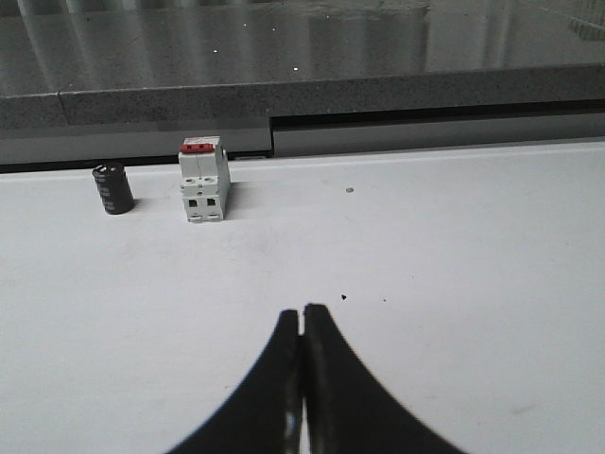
> Give the depth of the point at x=225, y=397 relative to the camera. Use millimetres.
287 mm
> Is the point at x=462, y=338 in excess of 200 mm from the lens?
Yes
> how far away is the point at x=101, y=232 from the camera in this shot
Use millimetres.
452 mm
> Can you tell me whether the point at x=64, y=295 or the point at x=476, y=118 is closer to the camera?
The point at x=64, y=295
> Please tell me the depth of the point at x=277, y=252 as seen from the camera. Use millimetres.
411 mm
> I'm checking: the point at x=582, y=292 further than 200 mm from the camera?
Yes
> The point at x=462, y=338 from the point at x=582, y=292, distance? Use millimetres.
108 mm
